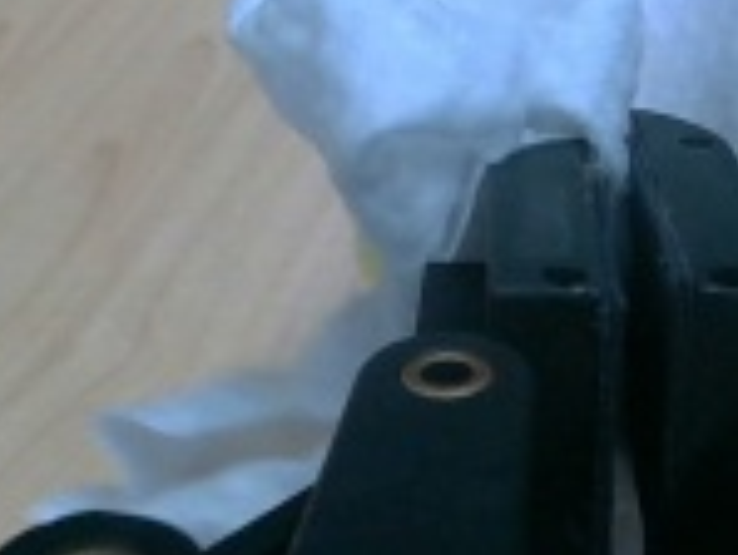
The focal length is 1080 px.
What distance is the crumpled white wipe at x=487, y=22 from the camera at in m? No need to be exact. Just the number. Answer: 0.11
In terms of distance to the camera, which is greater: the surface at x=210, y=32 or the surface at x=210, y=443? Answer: surface at x=210, y=32
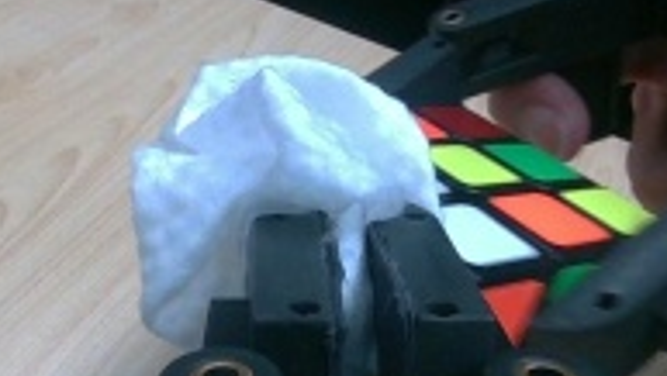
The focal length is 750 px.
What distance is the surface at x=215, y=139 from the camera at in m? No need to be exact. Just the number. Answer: 0.09
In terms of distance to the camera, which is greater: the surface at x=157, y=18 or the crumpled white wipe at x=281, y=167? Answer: surface at x=157, y=18
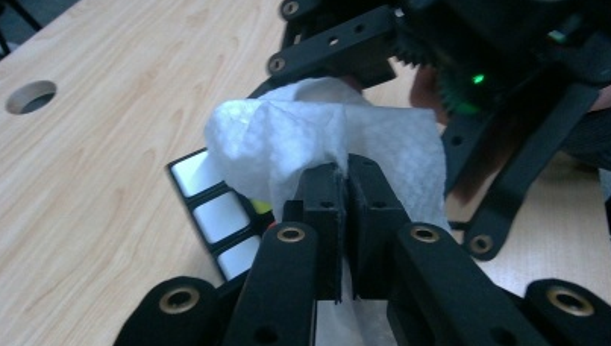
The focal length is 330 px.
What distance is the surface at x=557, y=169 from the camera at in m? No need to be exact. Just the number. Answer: 0.24
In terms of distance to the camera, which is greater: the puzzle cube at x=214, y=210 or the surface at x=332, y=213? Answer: puzzle cube at x=214, y=210
